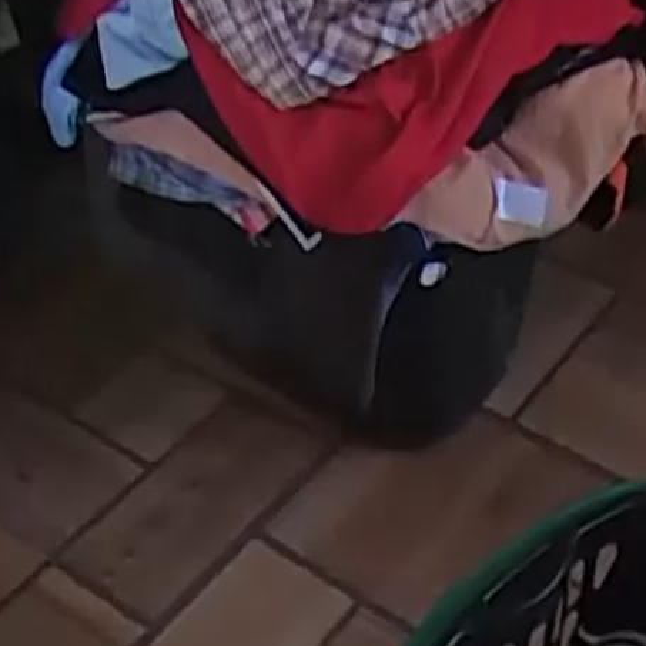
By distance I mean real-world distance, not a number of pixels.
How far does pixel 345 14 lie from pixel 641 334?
0.665 m

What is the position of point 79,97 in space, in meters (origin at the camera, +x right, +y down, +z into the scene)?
(-0.237, -0.220, 1.128)

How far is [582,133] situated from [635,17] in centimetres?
20.7

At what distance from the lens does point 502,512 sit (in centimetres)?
123.8

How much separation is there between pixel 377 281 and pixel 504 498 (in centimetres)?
35.0

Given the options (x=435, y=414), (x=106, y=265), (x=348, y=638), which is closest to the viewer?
(x=348, y=638)

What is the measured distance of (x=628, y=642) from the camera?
80.3 centimetres

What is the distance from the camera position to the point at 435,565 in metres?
1.182

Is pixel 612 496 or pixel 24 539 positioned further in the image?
pixel 24 539

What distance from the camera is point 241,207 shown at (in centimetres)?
103.7

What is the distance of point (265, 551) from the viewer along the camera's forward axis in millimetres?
1220

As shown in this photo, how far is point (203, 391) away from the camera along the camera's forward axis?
142.0cm

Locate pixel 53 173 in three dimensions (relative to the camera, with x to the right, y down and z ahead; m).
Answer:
(-0.355, -0.198, 1.532)

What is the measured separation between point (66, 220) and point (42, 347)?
0.172 meters

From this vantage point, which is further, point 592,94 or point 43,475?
point 43,475

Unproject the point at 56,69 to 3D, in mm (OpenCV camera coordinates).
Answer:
(-258, -248, 1128)

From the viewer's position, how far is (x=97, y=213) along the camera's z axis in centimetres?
153.3

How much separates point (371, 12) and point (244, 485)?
59.2cm

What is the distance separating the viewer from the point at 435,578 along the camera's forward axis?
1181 millimetres

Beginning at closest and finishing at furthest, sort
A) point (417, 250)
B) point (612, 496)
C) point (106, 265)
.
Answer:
point (612, 496) < point (417, 250) < point (106, 265)

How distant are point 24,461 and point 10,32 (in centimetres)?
77.2

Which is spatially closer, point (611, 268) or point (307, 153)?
point (307, 153)

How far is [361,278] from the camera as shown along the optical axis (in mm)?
1040
